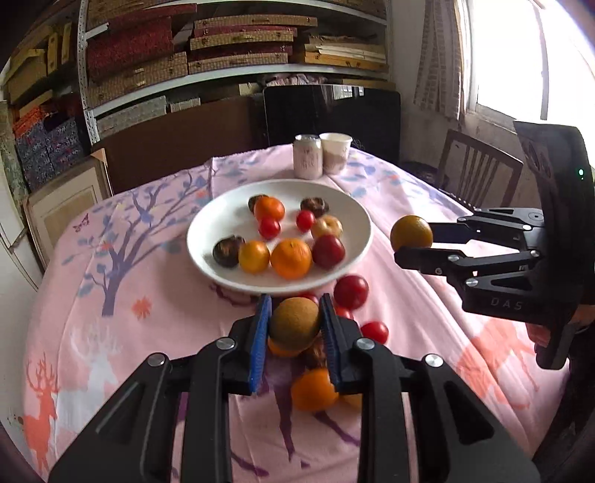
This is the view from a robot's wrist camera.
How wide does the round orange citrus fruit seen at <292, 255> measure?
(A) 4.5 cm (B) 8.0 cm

(A)

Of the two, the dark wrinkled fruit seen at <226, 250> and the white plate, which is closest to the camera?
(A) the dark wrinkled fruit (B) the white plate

(A)

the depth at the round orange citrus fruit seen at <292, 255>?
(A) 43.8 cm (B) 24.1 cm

(B)

